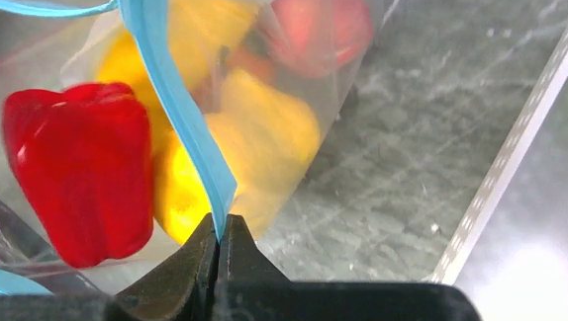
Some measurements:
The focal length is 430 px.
Query: Pixel <259, 272> or pixel <384, 51>, farther from camera? Return JSON.
Result: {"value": "pixel <384, 51>"}
Query: Pixel <49, 85> and pixel <131, 144>: which one is nearer to the camera? Return JSON.
Result: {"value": "pixel <131, 144>"}
Query: how far away is pixel <383, 108> from the camera in this shot
Answer in mm. Roughly is fine. Return JSON.
Result: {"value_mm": 336}
Query: If I drew a straight line from pixel <49, 85> to pixel <259, 272>, how long would it be (mm)? Roughly is fine. Return JSON.
Result: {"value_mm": 399}
Query: Tell me how far into the scene pixel <560, 246> sits, measured from the camera. Answer in mm. Roughly is fine. Return JSON.
Result: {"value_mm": 307}
